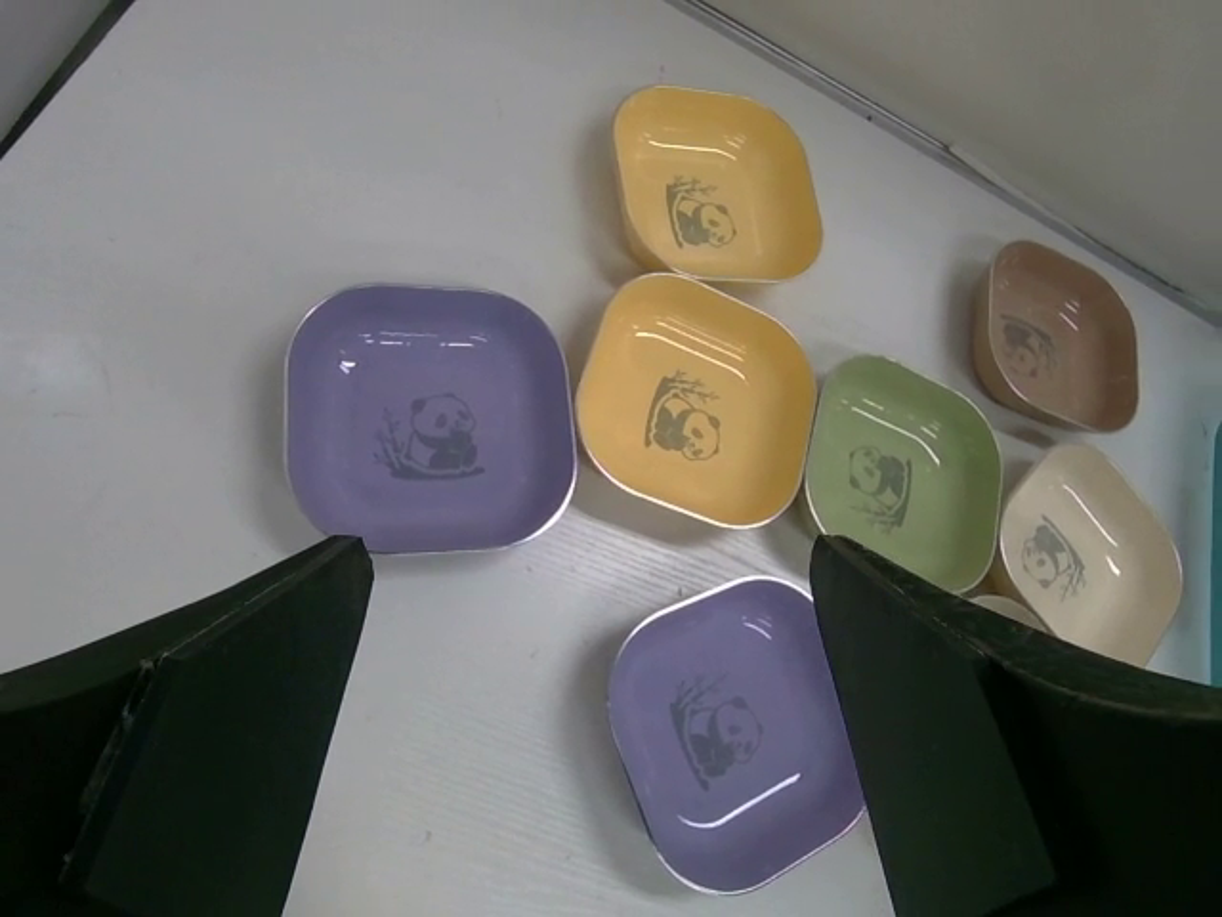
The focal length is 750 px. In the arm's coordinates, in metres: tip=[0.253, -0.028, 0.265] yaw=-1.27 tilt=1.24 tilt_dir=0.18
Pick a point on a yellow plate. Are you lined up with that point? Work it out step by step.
Yellow plate: at (697, 383)
Going straight down, the gripper lands at: (445, 655)
Error right in the picture ≈ 0.144 m
Error up in the picture ≈ 0.169 m
Picture right, in the arm's axes = (cos(yaw), sin(yaw)) = (cos(-1.27), sin(-1.27)) = (0.296, -0.955)
Picture up, in the arm's axes = (-sin(yaw), cos(yaw)) = (0.955, 0.296)
Move = error right × picture right + error up × picture up = 0.144 × (0.296, -0.955) + 0.169 × (0.955, 0.296) = (0.204, -0.087) m
Target = tip + move = (0.253, -0.028) + (0.204, -0.087) = (0.457, -0.115) m
Distance to move = √(0.204² + (-0.087)²) = 0.222 m
Lined up (within 0.02 m)? 0.222 ≥ 0.02, so no
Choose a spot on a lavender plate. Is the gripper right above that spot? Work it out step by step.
Lavender plate: at (430, 440)
Going straight down, the gripper lands at: (445, 655)
Error right in the picture ≈ -0.016 m
Error up in the picture ≈ 0.114 m
Picture right, in the arm's axes = (cos(yaw), sin(yaw)) = (cos(-1.27), sin(-1.27)) = (0.296, -0.955)
Picture up, in the arm's axes = (-sin(yaw), cos(yaw)) = (0.955, 0.296)
Move = error right × picture right + error up × picture up = -0.016 × (0.296, -0.955) + 0.114 × (0.955, 0.296) = (0.104, 0.049) m
Target = tip + move = (0.253, -0.028) + (0.104, 0.049) = (0.357, 0.021) m
Distance to move = √(0.104² + 0.049²) = 0.115 m
Lined up (within 0.02 m)? 0.115 ≥ 0.02, so no
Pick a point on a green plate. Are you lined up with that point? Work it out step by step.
Green plate: at (902, 459)
Going straight down, the gripper lands at: (445, 655)
Error right in the picture ≈ 0.297 m
Error up in the picture ≈ 0.136 m
Picture right, in the arm's axes = (cos(yaw), sin(yaw)) = (cos(-1.27), sin(-1.27)) = (0.296, -0.955)
Picture up, in the arm's axes = (-sin(yaw), cos(yaw)) = (0.955, 0.296)
Move = error right × picture right + error up × picture up = 0.297 × (0.296, -0.955) + 0.136 × (0.955, 0.296) = (0.218, -0.243) m
Target = tip + move = (0.253, -0.028) + (0.218, -0.243) = (0.471, -0.271) m
Distance to move = √(0.218² + (-0.243)²) = 0.326 m
Lined up (within 0.02 m)? 0.326 ≥ 0.02, so no
